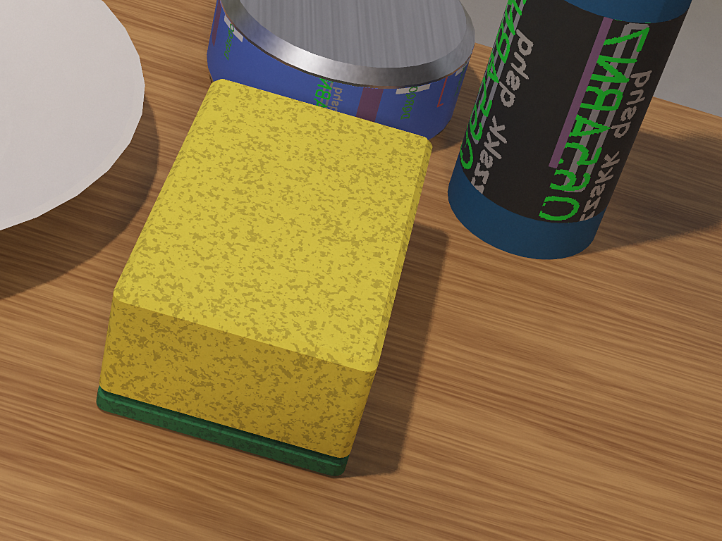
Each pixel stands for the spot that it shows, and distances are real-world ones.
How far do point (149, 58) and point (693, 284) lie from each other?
0.191 m

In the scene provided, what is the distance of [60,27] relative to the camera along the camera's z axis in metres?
0.495

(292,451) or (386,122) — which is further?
(386,122)

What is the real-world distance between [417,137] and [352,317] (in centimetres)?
8.3

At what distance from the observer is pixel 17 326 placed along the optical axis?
418 millimetres

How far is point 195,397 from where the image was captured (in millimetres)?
392

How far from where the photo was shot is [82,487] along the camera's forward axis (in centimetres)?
38.2

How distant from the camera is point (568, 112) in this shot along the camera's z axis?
1.484 ft

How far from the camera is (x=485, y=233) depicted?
0.487 meters

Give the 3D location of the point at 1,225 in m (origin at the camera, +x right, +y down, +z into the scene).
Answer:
(-0.093, -0.012, 0.409)

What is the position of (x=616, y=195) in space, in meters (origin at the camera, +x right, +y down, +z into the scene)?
(0.085, -0.025, 0.523)

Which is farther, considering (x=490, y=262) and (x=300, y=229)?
(x=490, y=262)

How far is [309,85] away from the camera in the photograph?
1.591ft

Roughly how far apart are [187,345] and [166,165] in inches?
4.50

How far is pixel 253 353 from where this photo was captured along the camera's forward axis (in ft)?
1.245

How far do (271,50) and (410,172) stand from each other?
0.075 metres

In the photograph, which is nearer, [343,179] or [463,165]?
[343,179]

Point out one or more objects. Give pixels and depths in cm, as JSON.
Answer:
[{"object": "sponge", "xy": [266, 278], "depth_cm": 39.1}]
